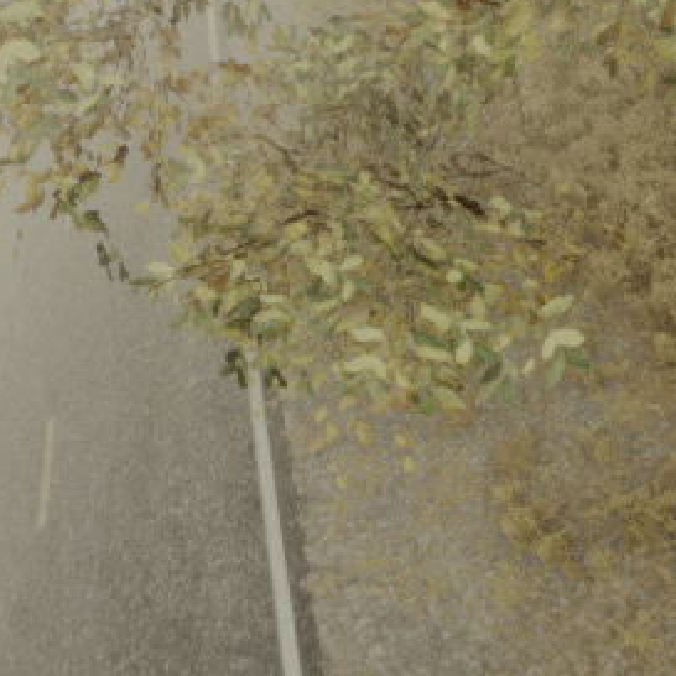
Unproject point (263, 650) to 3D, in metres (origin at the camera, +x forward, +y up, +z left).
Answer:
(7.58, -2.92, 0.76)

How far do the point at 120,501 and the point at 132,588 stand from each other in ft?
3.86

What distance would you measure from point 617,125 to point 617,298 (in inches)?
62.3

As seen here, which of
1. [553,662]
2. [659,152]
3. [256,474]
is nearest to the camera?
[553,662]

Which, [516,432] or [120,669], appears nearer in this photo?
[516,432]

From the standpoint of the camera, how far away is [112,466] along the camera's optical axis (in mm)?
9938

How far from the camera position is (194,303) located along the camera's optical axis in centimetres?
465

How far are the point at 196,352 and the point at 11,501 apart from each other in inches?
146

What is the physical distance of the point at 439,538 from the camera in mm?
7336

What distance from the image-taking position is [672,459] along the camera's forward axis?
6.67m

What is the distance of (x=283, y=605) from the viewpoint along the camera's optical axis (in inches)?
303

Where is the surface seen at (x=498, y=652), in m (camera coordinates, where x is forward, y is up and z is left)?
(6.62, -2.43, -1.17)

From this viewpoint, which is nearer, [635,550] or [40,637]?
[635,550]

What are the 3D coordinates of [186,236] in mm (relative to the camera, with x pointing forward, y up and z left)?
(6416, 843, 1280)

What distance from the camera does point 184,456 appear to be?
932 cm

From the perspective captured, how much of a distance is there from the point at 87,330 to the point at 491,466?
7.09 meters

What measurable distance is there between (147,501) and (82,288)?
463 cm

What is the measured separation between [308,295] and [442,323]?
82 cm

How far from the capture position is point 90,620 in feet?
29.1

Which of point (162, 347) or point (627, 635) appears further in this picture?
point (162, 347)

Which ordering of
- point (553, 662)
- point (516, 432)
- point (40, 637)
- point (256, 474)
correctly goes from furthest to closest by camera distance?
point (40, 637), point (256, 474), point (516, 432), point (553, 662)

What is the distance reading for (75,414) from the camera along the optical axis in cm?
1094

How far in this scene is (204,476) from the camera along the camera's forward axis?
29.6 ft
